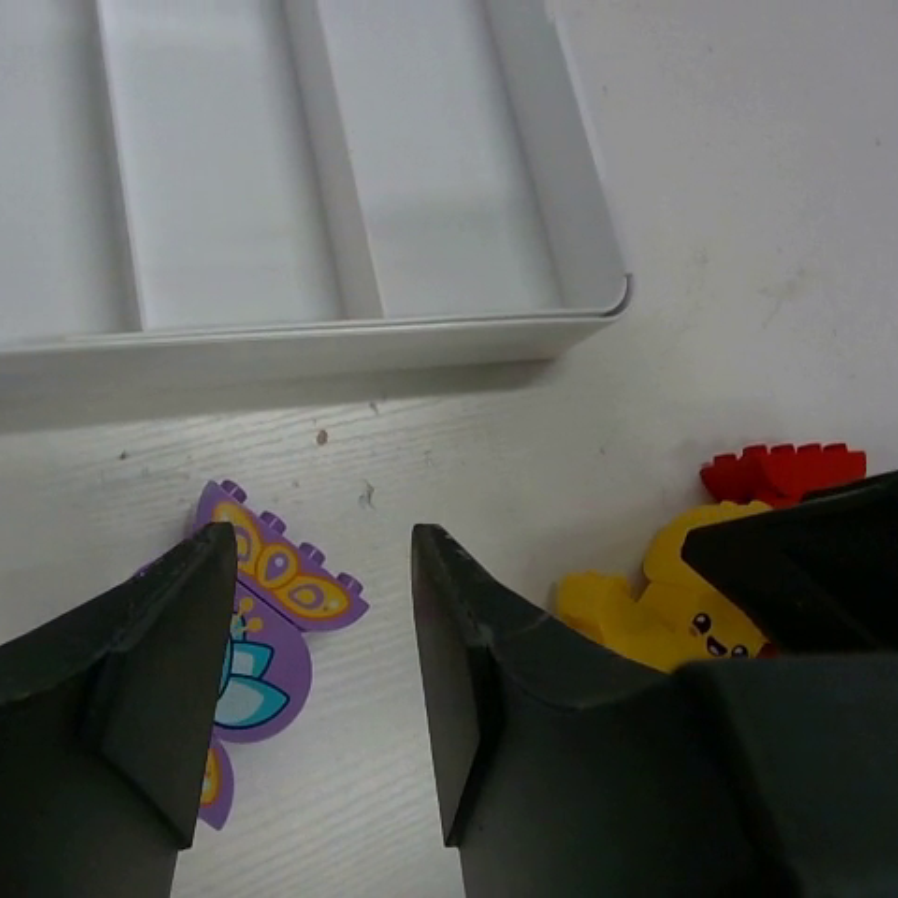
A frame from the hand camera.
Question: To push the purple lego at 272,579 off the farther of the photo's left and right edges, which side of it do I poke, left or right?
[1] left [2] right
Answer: 1

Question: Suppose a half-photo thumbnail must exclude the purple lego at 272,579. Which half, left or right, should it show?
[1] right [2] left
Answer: 1

